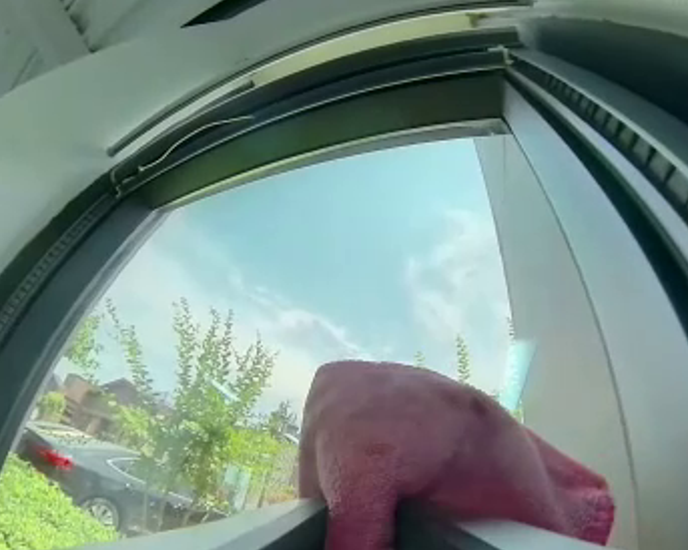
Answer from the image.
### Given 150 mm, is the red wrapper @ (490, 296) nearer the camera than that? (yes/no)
This photo doesn't show any red wrapper.

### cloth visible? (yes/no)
yes

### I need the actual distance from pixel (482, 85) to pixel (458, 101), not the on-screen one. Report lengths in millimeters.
Somewhere around 36 mm.

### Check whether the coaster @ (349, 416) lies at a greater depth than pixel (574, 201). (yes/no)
I don't see the coaster anywhere in the frame.

